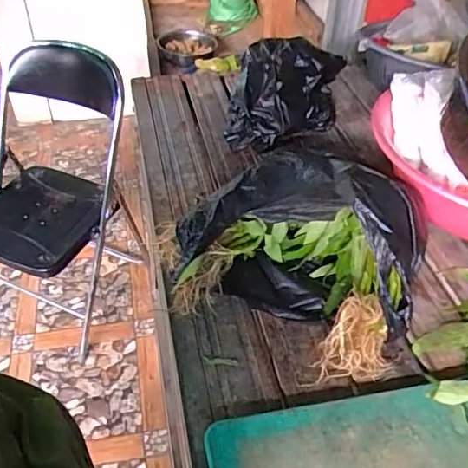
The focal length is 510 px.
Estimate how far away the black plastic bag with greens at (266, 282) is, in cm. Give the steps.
Endpoints: (177, 222), (417, 271)
Physical size ≈ 28.2 cm
Apparent size = √((417 − 177)² + (271 − 222)²) = 245 px
Distance from the camera = focal length × physical size / apparent size = 510 × 28.2 / 245 = 58.7 cm
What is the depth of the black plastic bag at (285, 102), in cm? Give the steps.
Endpoints: (227, 108), (335, 108)
Physical size ≈ 17.7 cm
Apparent size = 335 − 227 = 108 px
Distance from the camera = focal length × physical size / apparent size = 510 × 17.7 / 108 = 83.6 cm
